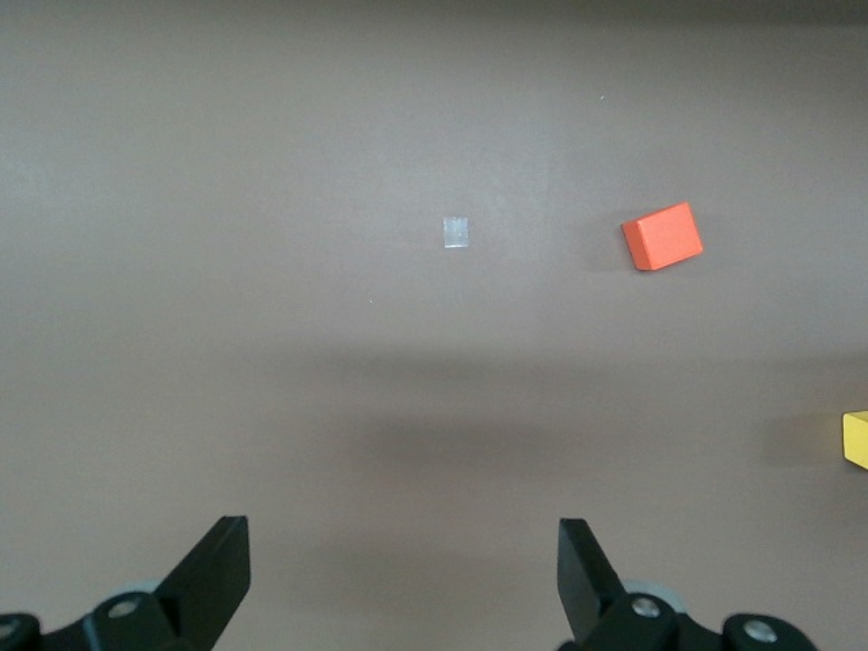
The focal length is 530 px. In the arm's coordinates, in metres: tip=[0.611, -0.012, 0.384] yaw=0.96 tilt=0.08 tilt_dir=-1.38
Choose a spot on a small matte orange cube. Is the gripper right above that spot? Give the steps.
Small matte orange cube: at (665, 236)
Going straight down, the gripper lands at: (450, 335)
Error right in the picture ≈ 0.201 m
Error up in the picture ≈ 0.098 m
Picture right, in the arm's axes = (cos(yaw), sin(yaw)) = (cos(0.96), sin(0.96)) = (0.574, 0.819)
Picture up, in the arm's axes = (-sin(yaw), cos(yaw)) = (-0.819, 0.574)
Move = error right * picture right + error up * picture up = 0.201 * (0.574, 0.819) + 0.098 * (-0.819, 0.574) = (0.035, 0.221) m
New position = tip + move = (0.611, -0.012) + (0.035, 0.221) = (0.646, 0.209) m
Length of the move = sqrt(0.035^2 + 0.221^2) = 0.224 m
Lined up (within 0.02 m)? 0.224 >= 0.02, so no
